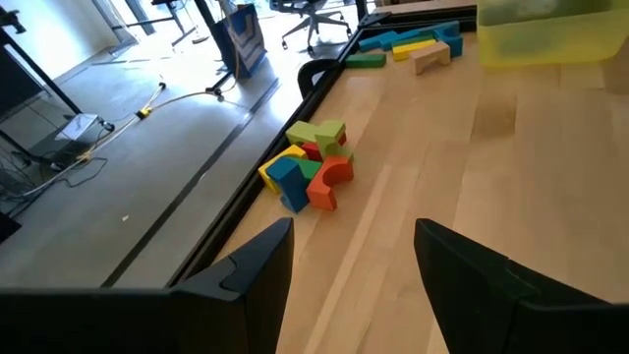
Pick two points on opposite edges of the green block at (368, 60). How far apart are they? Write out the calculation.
Real size ≈ 7.7 cm
Edges: (345, 60), (385, 60)
Apparent size = 385 - 345 = 40 px
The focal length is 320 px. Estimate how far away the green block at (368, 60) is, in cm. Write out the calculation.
Distance = focal length × real size / apparent size = 320 × 7.7 / 40 = 61.6 cm
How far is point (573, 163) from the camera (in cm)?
32.9
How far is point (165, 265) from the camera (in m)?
1.562
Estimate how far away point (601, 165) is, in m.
0.319
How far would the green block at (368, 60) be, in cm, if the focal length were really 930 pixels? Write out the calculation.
Distance = focal length × real size / apparent size = 930 × 7.7 / 40 = 179.0 cm
